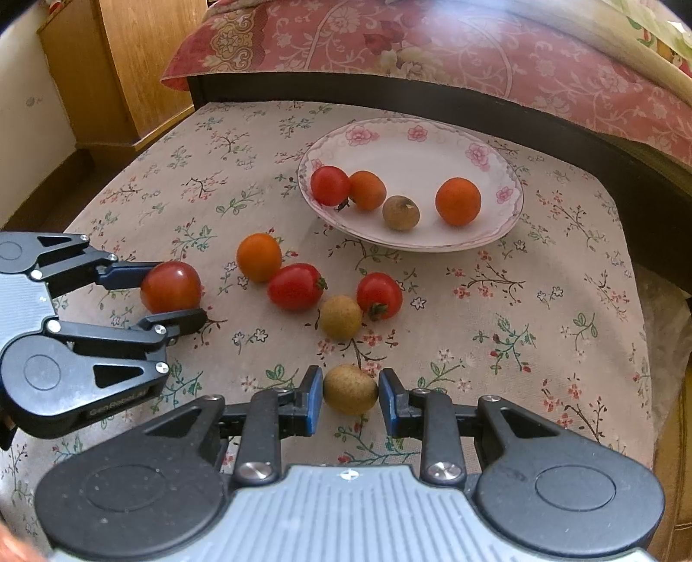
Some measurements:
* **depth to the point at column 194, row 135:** 35 cm
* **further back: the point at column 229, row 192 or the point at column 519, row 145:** the point at column 519, row 145
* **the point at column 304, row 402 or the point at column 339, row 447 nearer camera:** the point at column 304, row 402
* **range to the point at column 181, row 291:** 18 cm
